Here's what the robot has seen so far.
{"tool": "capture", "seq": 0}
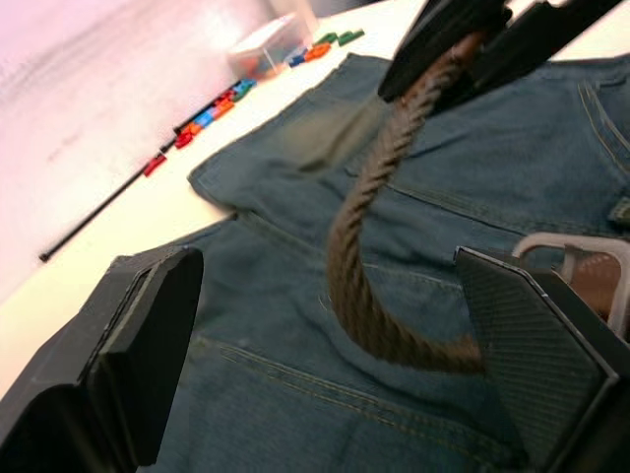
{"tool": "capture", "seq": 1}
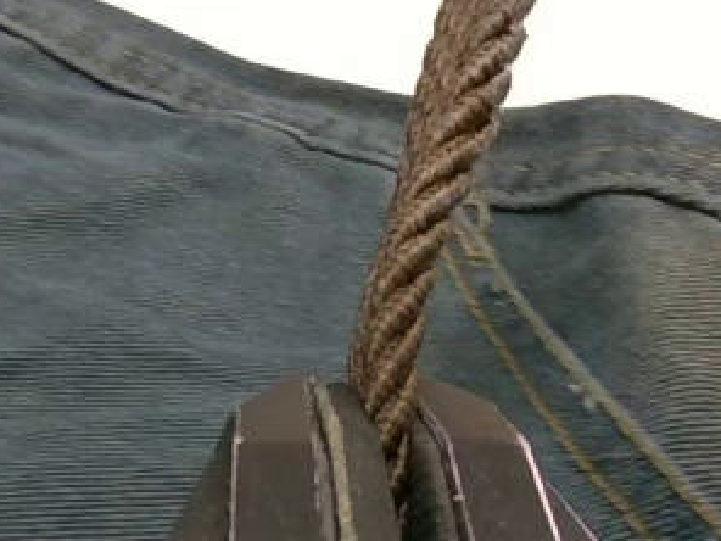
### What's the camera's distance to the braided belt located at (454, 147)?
It's roughly 86mm from the lens.

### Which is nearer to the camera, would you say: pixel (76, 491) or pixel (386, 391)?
Closer: pixel (386, 391)

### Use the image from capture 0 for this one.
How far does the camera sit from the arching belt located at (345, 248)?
Around 116mm.

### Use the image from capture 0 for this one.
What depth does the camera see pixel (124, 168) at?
622mm or so.

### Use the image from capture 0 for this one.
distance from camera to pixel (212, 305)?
About 304mm from the camera.

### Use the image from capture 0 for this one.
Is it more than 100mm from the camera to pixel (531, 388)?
No

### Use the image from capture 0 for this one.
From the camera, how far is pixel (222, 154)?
Maybe 505mm.

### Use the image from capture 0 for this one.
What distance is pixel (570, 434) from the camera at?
Around 63mm.

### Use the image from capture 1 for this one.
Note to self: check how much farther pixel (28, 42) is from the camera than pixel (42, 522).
By about 97mm.

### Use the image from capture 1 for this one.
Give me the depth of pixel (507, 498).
68mm or so.

